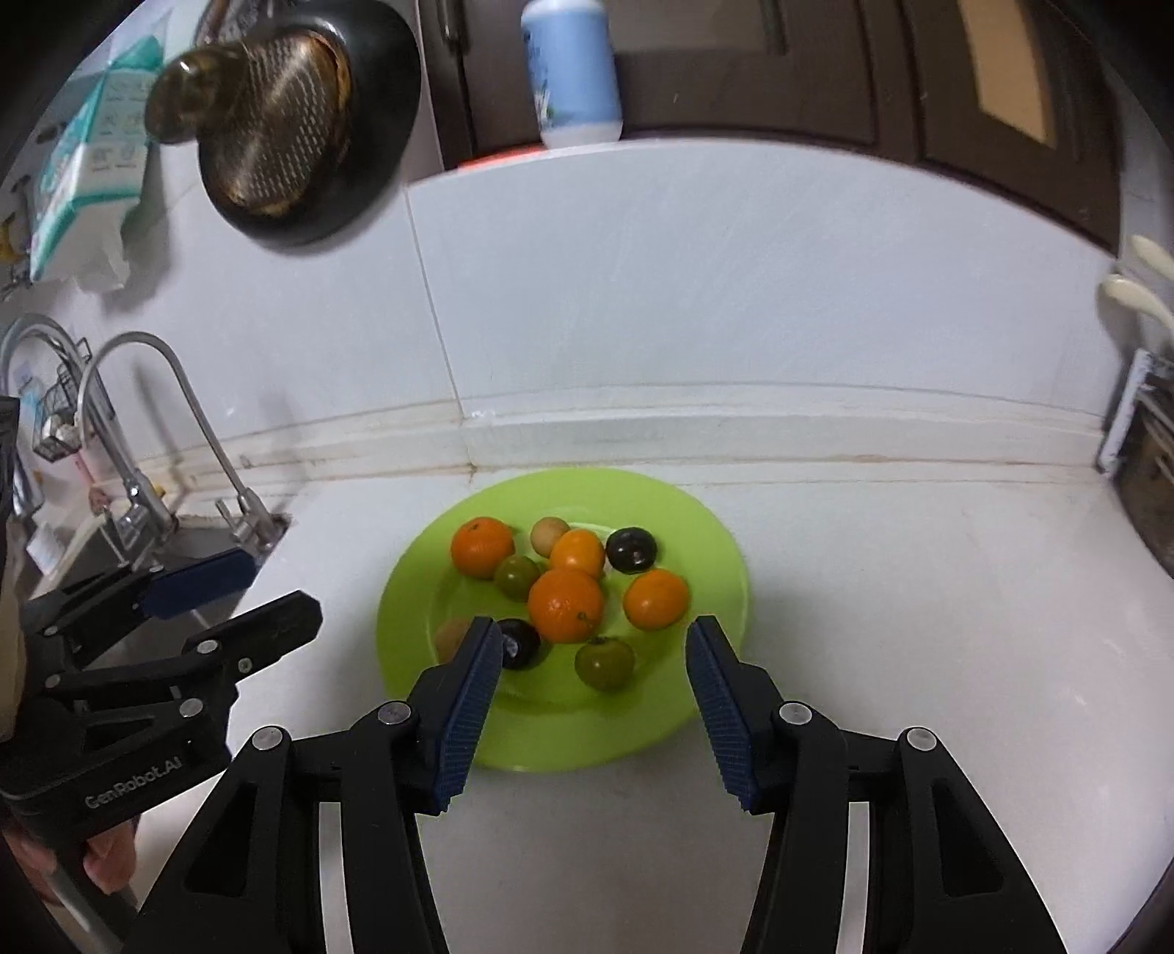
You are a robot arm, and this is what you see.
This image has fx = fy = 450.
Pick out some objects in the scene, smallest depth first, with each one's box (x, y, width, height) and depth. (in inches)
green plate: [376, 468, 372, 303]; 8.0 in
green fruit: [575, 636, 60, 56]; 8.2 in
black round fruit: [498, 619, 44, 51]; 8.8 in
orange fruit: [527, 569, 78, 74]; 8.9 in
orange fruit: [622, 568, 68, 63]; 9.1 in
brown round fruit: [433, 617, 40, 47]; 9.3 in
green fruit: [494, 555, 48, 47]; 10.2 in
orange fruit: [550, 529, 55, 49]; 10.2 in
black round fruit: [605, 527, 53, 48]; 10.3 in
orange fruit: [450, 517, 65, 63]; 10.6 in
brown round fruit: [530, 517, 40, 41]; 11.1 in
metal faucet: [78, 331, 205, 221]; 13.9 in

